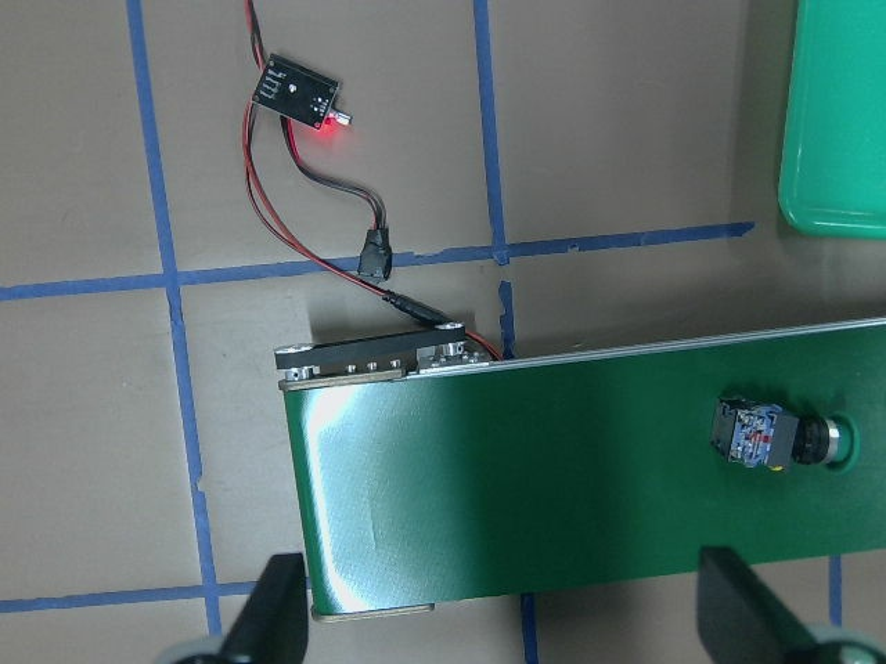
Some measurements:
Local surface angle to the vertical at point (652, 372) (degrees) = 89
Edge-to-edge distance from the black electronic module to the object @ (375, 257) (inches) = 3.0
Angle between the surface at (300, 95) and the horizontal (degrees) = 6
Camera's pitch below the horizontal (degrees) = 84
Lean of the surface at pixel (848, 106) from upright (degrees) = 89
